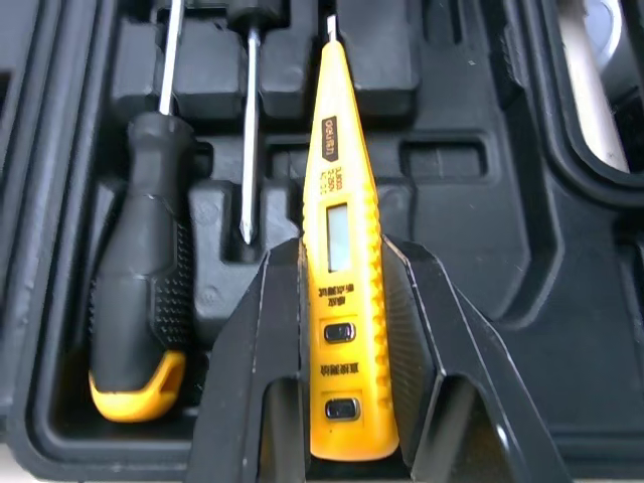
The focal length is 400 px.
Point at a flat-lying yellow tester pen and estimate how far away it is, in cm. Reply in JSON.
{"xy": [352, 408], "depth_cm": 8.0}
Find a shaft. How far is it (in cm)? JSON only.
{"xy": [252, 118], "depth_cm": 12.7}
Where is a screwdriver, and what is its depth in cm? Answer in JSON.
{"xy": [142, 294], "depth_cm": 10.5}
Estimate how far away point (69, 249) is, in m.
0.105
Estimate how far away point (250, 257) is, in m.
0.112
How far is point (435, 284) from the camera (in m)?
0.073
